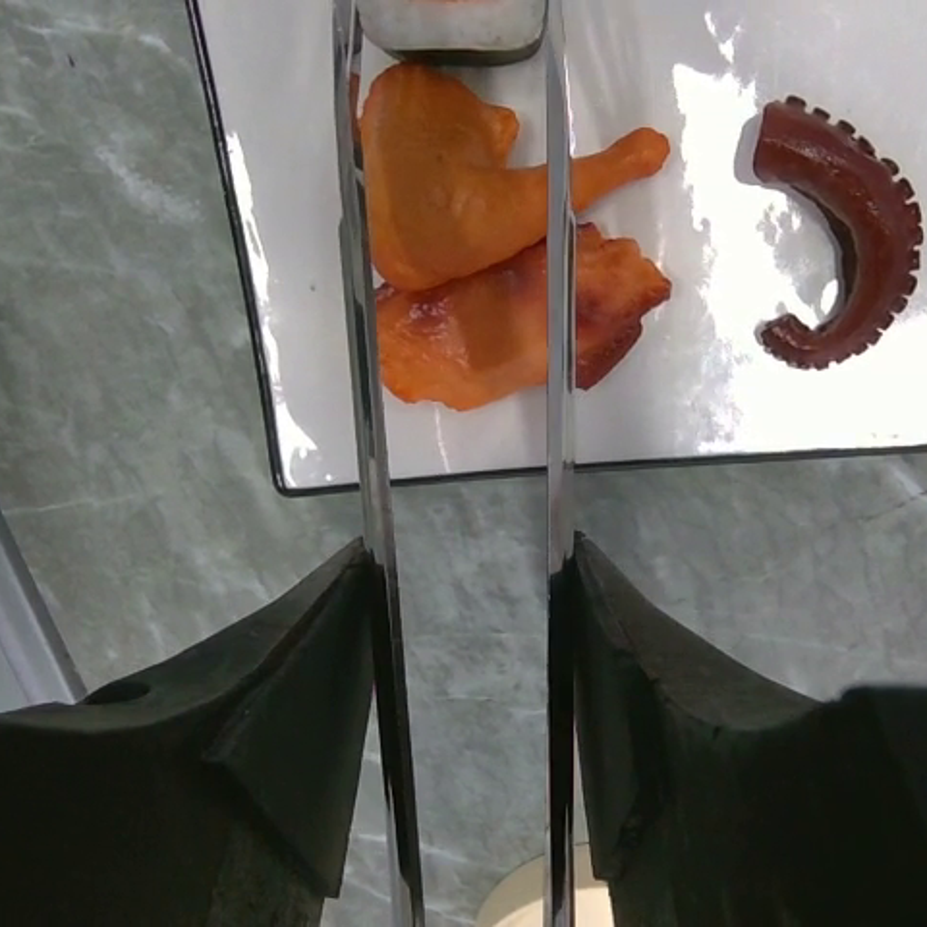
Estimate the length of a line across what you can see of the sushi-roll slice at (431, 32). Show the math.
Real span ~ 3.8 cm
Endpoints: (365, 32), (541, 32)
Apparent span = 541 - 365 = 176 px
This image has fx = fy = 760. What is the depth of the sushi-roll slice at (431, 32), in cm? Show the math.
Distance = focal length * real span / apparent span = 760 * 3.8 / 176 = 16.4 cm
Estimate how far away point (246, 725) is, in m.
0.069
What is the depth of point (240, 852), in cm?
6.9
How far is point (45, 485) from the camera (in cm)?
24.5
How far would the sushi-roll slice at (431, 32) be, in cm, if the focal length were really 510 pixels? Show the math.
Distance = focal length * real span / apparent span = 510 * 3.8 / 176 = 11.0 cm
